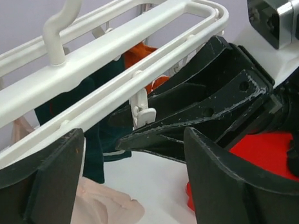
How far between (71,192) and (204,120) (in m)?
0.12

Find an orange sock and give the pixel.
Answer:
(142,55)

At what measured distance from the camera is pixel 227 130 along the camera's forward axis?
0.21 metres

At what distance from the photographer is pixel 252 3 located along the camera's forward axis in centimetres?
18.8

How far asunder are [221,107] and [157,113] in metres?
0.06

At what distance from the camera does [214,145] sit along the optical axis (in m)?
0.12

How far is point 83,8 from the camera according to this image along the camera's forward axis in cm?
59.6

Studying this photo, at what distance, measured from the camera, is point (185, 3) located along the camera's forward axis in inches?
10.26

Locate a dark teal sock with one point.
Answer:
(94,147)

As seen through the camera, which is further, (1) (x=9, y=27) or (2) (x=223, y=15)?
(1) (x=9, y=27)

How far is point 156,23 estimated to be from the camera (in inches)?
9.58

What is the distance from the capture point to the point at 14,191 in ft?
0.22

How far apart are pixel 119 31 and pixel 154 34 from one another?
2.193ft

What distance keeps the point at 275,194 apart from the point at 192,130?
0.08 meters

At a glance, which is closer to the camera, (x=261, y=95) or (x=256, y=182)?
(x=256, y=182)

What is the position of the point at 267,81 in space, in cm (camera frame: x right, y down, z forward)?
(8.6, -2.2, 18.9)

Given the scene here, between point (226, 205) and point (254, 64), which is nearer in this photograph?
point (226, 205)

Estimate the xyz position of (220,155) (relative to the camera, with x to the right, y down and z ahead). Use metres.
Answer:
(0.028, 0.017, 0.102)

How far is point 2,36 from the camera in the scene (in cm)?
45.4
